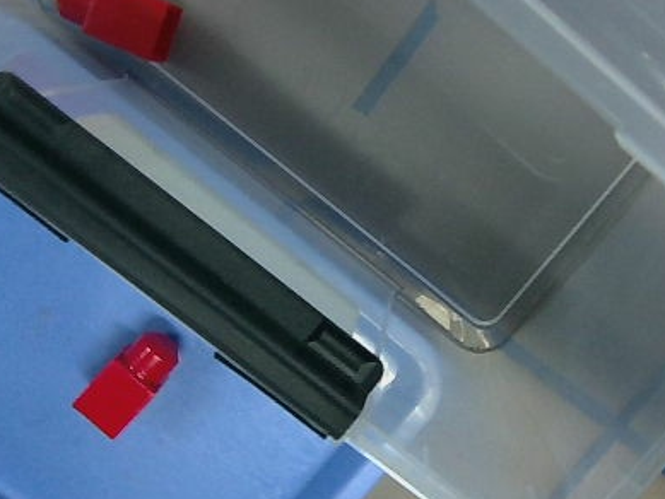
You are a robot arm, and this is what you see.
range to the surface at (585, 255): 17.5in
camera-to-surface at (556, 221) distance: 17.4in
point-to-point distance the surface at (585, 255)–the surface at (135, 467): 11.6in
